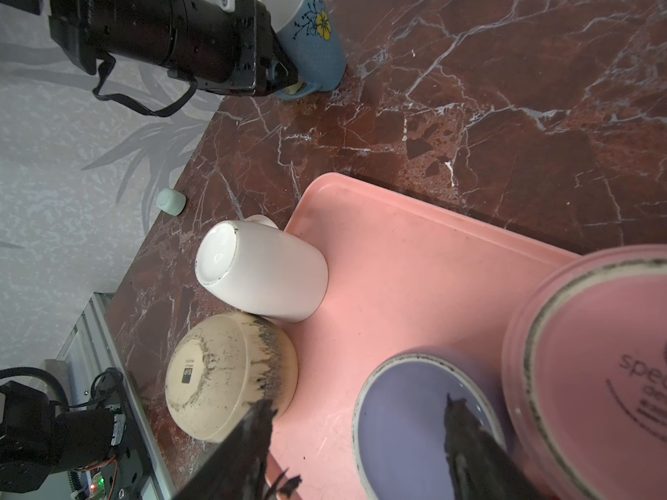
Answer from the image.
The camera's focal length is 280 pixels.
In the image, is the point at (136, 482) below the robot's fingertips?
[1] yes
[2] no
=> [1] yes
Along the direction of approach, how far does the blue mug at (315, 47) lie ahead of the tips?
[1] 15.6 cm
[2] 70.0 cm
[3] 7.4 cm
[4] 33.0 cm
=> [4] 33.0 cm
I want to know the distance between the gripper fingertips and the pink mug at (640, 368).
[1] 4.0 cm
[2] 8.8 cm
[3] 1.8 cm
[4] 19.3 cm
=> [2] 8.8 cm
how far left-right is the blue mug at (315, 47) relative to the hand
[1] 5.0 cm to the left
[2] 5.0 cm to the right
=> [1] 5.0 cm to the left
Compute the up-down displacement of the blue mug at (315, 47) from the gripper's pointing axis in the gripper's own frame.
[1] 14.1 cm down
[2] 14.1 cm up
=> [2] 14.1 cm up
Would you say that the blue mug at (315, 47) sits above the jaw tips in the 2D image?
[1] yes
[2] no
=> [1] yes
